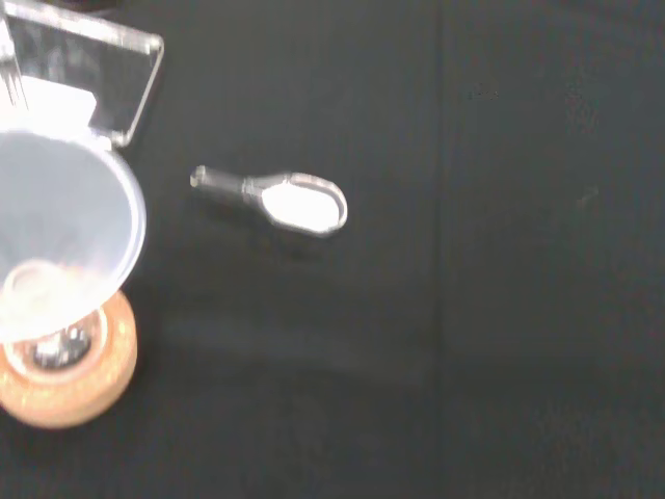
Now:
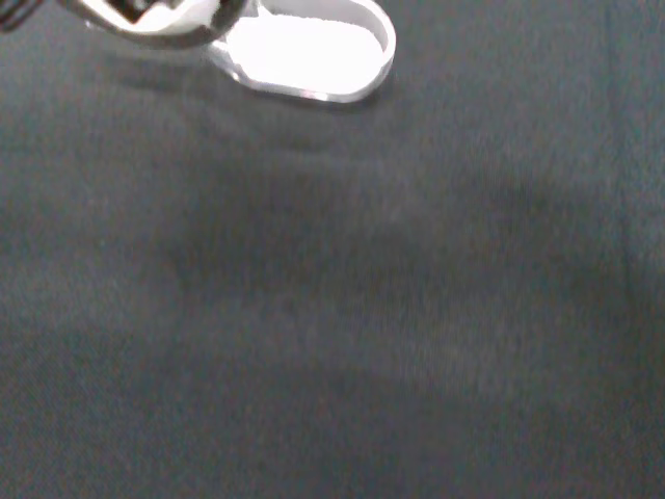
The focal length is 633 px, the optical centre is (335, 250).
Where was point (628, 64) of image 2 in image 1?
[446, 224]
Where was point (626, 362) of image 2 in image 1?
[435, 364]
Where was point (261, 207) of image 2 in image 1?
[284, 289]
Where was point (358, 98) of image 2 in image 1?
[326, 233]
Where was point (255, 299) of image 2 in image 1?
[286, 334]
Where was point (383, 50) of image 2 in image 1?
[338, 209]
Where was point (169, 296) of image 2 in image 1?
[248, 331]
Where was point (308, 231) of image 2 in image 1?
[306, 302]
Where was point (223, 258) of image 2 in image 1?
[270, 313]
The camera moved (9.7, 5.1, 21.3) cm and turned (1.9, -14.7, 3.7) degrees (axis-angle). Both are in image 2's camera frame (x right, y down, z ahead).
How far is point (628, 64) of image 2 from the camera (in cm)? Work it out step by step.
In image 1: (446, 224)
Lens distortion: small
Without the rotation = (446, 224) rotated by (-1.9, 14.7, -3.7) degrees = (624, 231)
Parallax in y = 231 − 64 = 167 px
Pixels from centre = 231 − 250 = -19 px
Depth = (focal length × move down − pixels from centre × move ahead) / parallax = (633 × 5.1 − (-19) × 21.3) / 167 = (3228.3 − (-404.7)) / 167 = 3633 / 167 = 21.8 cm
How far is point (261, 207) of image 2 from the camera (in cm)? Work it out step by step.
In image 1: (284, 289)
Lens distortion: small
Without the rotation = (284, 289) rotated by (-1.9, 14.7, -3.7) degrees = (451, 309)
Parallax in x = 451 − 261 = 190 px
Pixels from centre = 451 − 335 = 116 px
Depth = (focal length × move right − pixels from centre × move ahead) / parallax = (633 × 9.7 − 116 × 21.3) / 190 = (6140.1 − 2470.8) / 190 = 3669.3 / 190 = 19.3 cm
